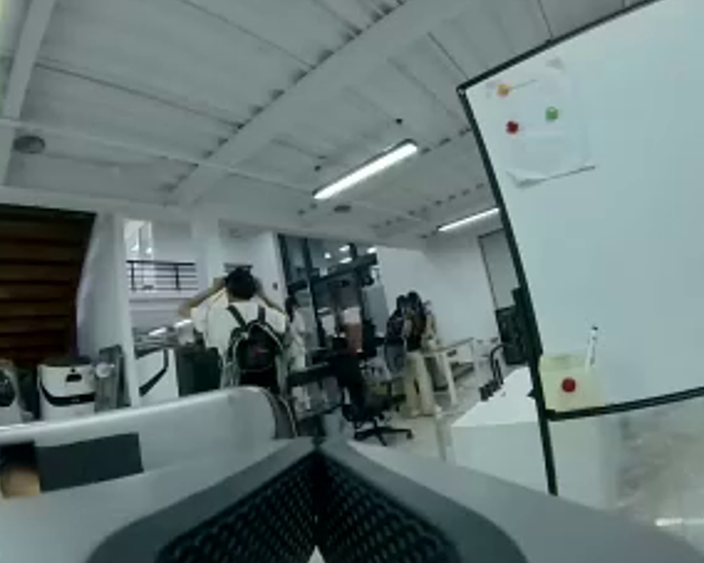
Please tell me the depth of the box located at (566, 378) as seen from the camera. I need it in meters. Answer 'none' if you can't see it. About 0.69m
